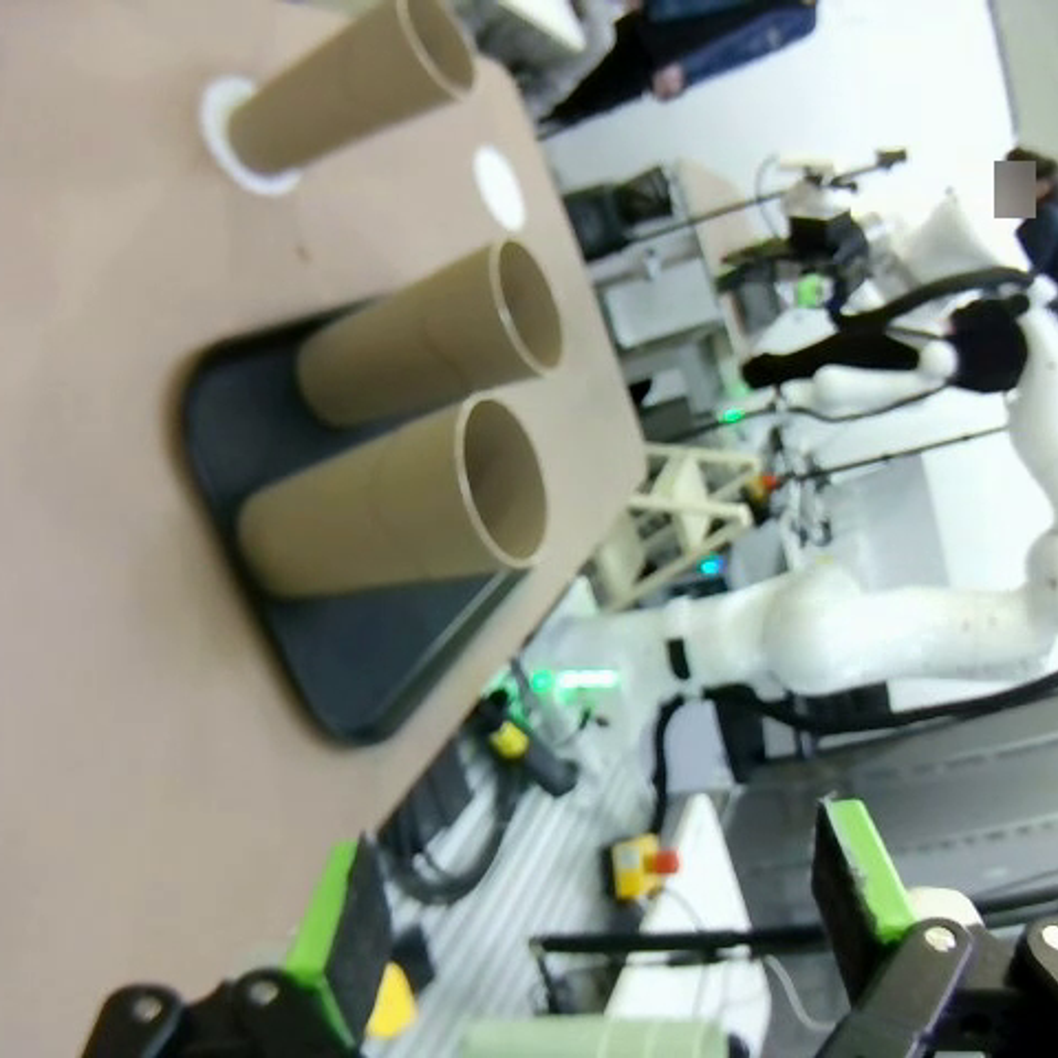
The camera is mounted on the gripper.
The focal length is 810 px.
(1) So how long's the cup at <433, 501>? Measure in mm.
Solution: 170
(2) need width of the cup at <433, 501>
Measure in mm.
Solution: 71
